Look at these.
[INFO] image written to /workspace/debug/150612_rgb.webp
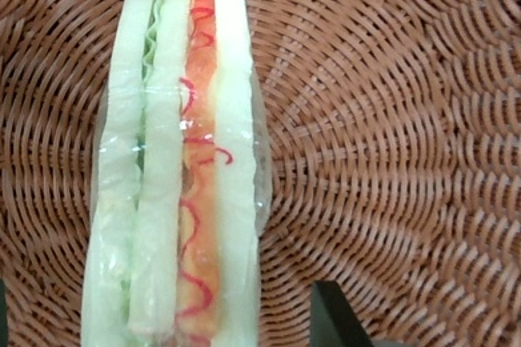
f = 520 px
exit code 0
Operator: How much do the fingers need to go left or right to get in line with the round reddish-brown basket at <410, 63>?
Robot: Right 10.7 cm.
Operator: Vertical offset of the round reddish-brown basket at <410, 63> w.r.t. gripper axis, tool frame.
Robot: Up 6.7 cm.
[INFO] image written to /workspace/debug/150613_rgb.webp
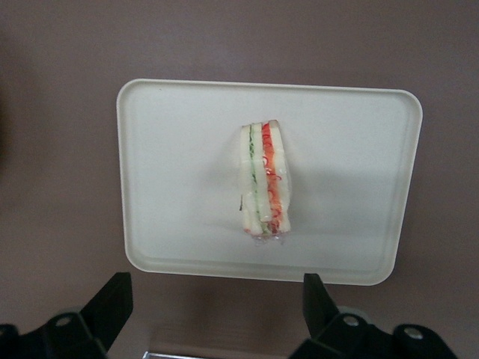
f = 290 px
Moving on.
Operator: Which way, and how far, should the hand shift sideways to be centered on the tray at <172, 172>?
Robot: Left 8.0 cm.
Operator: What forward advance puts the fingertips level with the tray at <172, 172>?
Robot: ~23.7 cm.
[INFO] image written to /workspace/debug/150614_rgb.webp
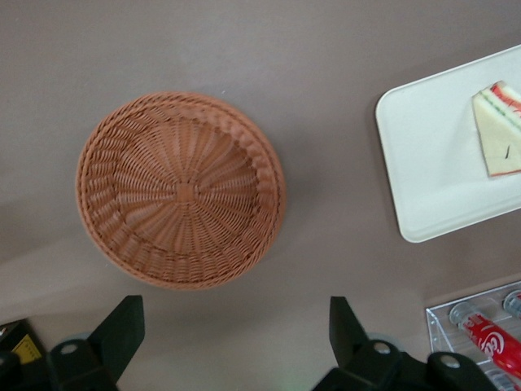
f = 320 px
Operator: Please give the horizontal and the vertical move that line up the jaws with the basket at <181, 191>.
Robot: Left 11.1 cm, then up 1.0 cm.
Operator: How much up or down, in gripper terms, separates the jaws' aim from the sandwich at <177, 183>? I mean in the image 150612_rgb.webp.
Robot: Up 3.5 cm.
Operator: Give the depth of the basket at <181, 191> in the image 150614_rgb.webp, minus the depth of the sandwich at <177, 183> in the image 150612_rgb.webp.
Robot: 33.0 cm.
